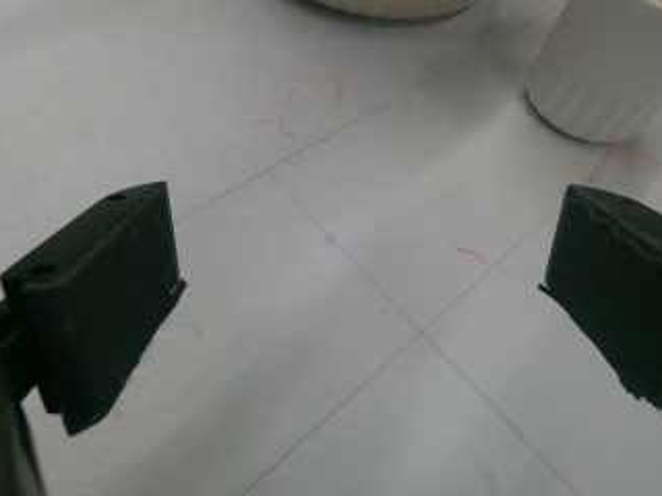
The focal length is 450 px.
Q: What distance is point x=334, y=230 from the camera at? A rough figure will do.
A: 7 inches
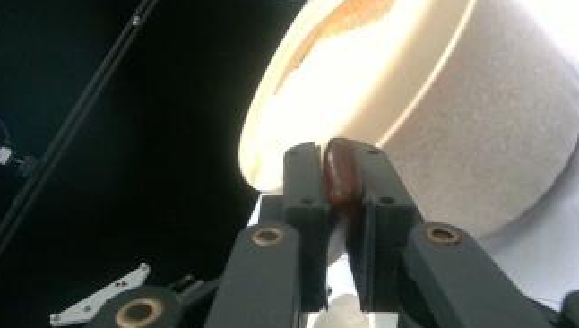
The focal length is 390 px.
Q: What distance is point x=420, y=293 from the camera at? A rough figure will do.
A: 3 inches
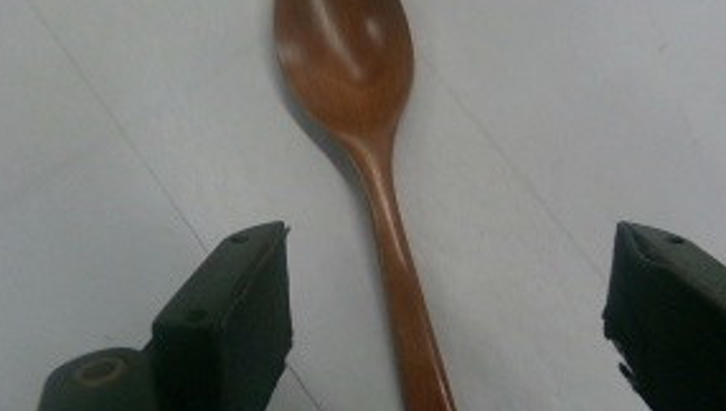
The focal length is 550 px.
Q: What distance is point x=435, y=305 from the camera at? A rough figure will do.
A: 7 inches
